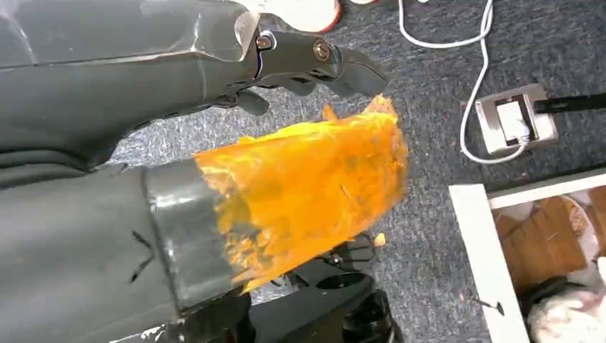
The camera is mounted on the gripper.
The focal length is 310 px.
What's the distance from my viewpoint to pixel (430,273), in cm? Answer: 59.4 centimeters
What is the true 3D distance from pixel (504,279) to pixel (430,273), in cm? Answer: 16.5 centimeters
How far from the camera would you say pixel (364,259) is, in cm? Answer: 61.5 centimeters
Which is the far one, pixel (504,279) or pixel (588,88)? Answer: Pixel (588,88)
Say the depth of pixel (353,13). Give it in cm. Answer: 65.1 centimeters
